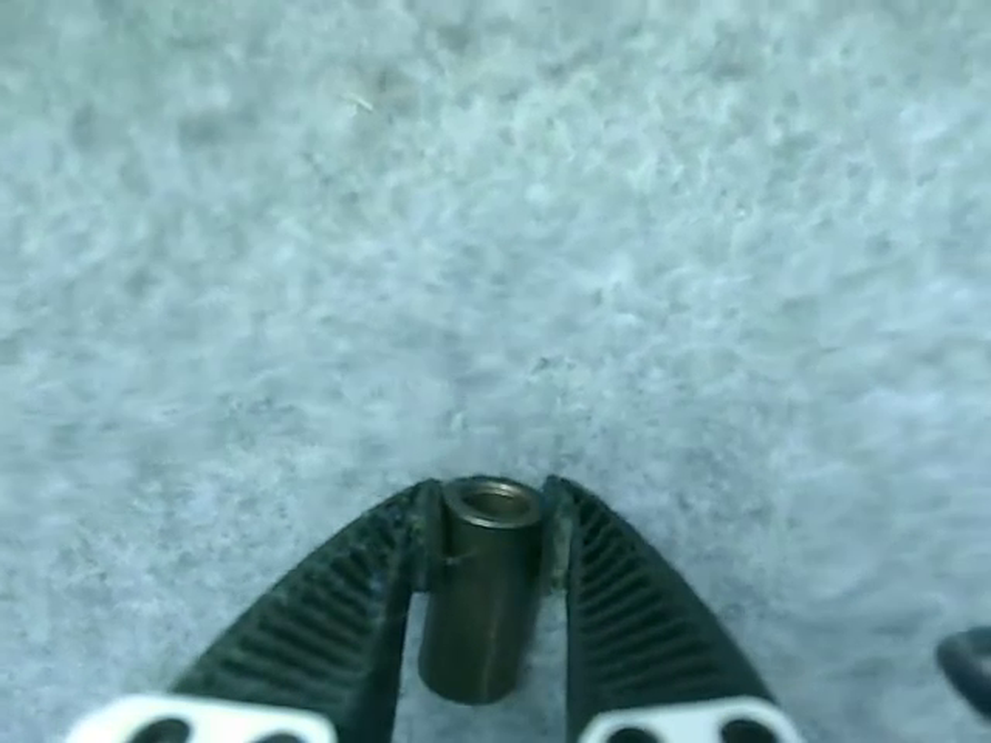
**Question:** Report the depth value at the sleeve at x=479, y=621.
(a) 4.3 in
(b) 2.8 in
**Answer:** a

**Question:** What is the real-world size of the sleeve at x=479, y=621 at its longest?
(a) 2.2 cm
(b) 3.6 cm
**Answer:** b

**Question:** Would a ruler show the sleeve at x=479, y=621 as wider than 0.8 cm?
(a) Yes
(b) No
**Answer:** a

